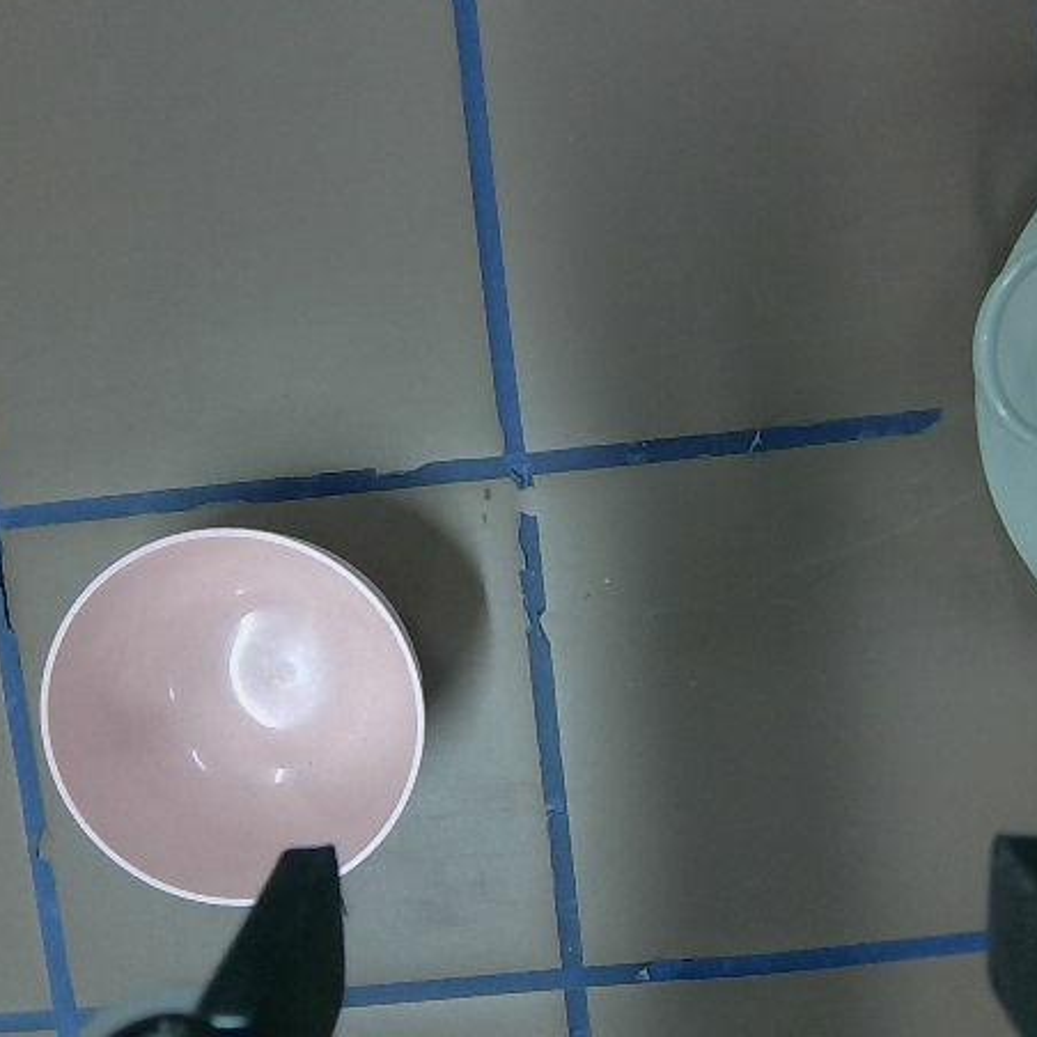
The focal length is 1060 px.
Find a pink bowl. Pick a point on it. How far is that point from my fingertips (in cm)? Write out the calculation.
Where the fingertips would meet: at (657, 871), depth: about 16.0 cm
Pink bowl: at (235, 714), depth: about 47.0 cm
Forward = object depth - fingertip depth = 47.0 - 16.0 = 31.0 cm
Right of the fingertips: about -16.4 cm
Down from the fingertips: about 4.4 cm
Total distance = sqrt(forward^2 + right^2 + down^2) = sqrt(31.0^2 + (-16.4)^2 + 4.4^2) = 35.3 cm
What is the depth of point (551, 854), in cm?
48.2
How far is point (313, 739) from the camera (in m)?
0.469
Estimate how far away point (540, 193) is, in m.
0.451
